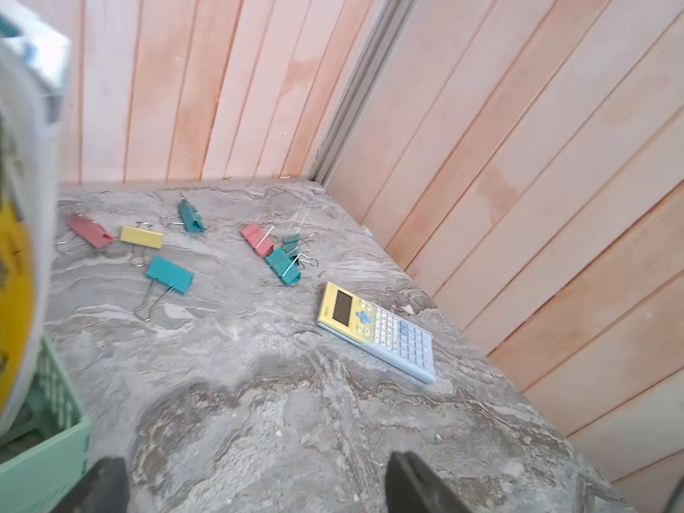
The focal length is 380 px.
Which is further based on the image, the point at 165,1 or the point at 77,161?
the point at 77,161

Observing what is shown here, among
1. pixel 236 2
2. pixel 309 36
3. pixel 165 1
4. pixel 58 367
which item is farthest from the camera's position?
pixel 309 36

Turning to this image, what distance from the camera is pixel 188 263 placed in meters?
0.45

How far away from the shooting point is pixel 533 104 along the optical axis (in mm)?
590

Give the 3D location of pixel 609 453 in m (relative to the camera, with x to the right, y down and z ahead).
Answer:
(0.340, 0.242, 0.593)

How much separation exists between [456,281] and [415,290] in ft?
0.26

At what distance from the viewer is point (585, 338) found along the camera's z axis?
59.3 centimetres

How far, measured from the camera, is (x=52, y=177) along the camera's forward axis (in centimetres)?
13.8

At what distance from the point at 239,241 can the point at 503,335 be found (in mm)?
427

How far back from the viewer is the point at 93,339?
31.7cm

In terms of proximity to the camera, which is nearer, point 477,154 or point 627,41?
point 627,41

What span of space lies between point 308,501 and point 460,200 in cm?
48.5

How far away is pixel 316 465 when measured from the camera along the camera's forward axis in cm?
35.5

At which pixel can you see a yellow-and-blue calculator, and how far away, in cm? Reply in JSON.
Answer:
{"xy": [375, 331], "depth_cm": 50.7}

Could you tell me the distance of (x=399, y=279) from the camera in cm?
65.2

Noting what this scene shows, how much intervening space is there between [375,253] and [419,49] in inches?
12.69

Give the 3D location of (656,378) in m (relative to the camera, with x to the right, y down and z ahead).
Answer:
(0.367, 0.137, 0.556)

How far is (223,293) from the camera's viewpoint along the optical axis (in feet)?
1.45
